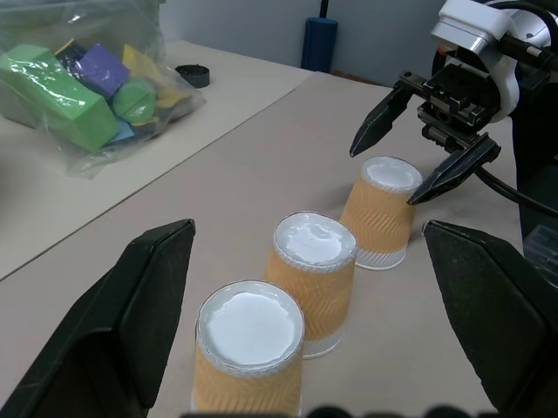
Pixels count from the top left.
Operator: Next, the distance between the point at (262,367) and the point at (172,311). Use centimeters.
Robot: 8.0 centimeters
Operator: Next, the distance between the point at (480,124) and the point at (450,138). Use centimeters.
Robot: 2.4 centimeters
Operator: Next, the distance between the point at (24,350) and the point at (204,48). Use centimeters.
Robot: 76.4 centimeters
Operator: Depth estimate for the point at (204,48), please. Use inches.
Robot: 32.1 inches
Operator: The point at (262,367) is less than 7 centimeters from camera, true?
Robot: nope
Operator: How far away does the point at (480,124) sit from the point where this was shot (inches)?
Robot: 10.4 inches
